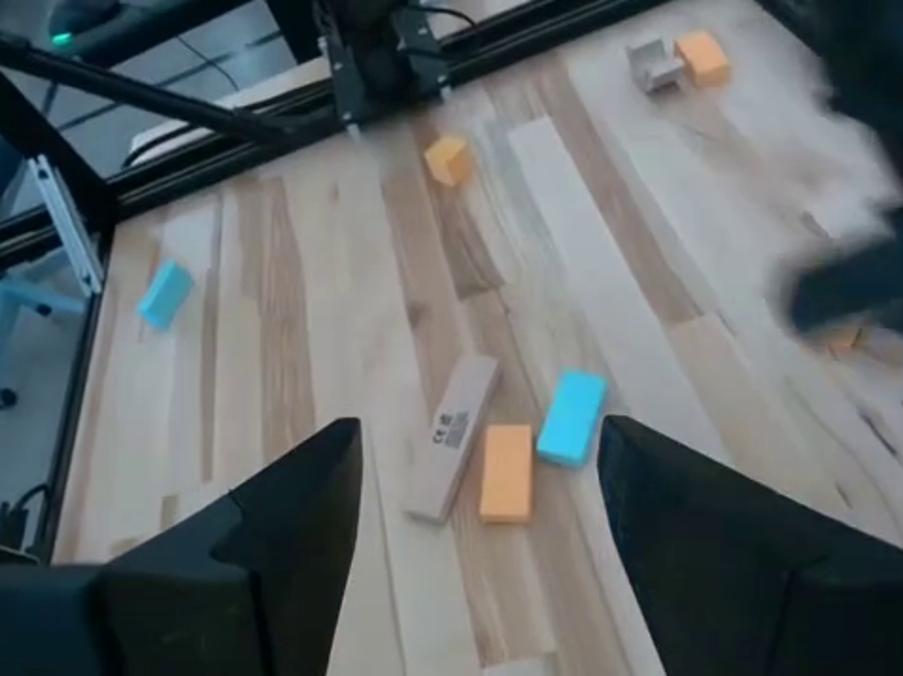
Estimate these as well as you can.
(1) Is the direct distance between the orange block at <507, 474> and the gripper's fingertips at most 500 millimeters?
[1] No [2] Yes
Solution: 2
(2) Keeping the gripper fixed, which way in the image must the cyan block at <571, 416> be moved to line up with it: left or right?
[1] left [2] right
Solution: 1
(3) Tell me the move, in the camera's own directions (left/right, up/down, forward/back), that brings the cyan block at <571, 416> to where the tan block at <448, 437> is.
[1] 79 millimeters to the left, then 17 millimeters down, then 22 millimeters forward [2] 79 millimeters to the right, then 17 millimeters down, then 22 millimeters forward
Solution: 1
